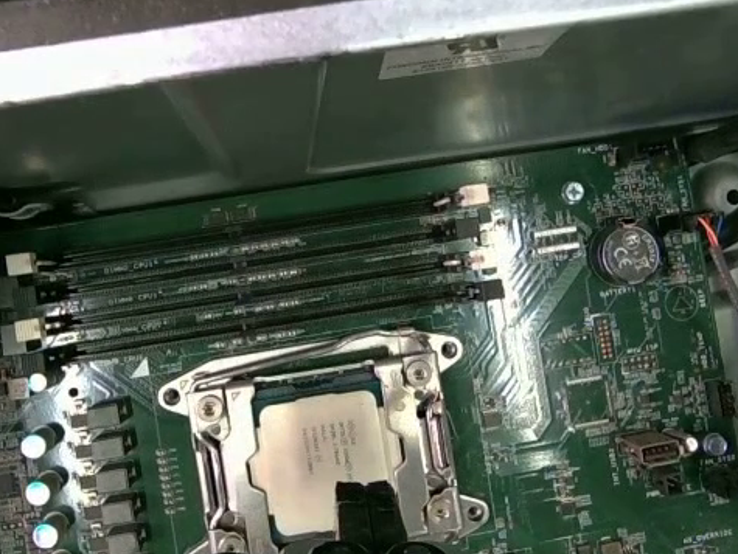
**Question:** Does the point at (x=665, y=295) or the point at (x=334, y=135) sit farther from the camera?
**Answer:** The point at (x=665, y=295), by depth.

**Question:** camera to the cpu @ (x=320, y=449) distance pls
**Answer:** Close to 20.0 cm.

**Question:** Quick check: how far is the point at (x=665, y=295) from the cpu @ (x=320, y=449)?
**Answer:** It comes to 13.2 cm.

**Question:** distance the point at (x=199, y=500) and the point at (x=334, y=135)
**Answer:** I'd say 13.0 cm.

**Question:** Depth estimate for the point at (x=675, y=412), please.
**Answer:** Somewhere near 22.5 cm.

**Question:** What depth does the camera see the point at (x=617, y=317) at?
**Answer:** 22.2 cm, roughly.

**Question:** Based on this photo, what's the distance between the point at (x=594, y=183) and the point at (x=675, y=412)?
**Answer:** I'd say 8.5 cm.

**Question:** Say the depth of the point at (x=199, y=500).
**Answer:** It's roughly 20.3 cm from the lens.

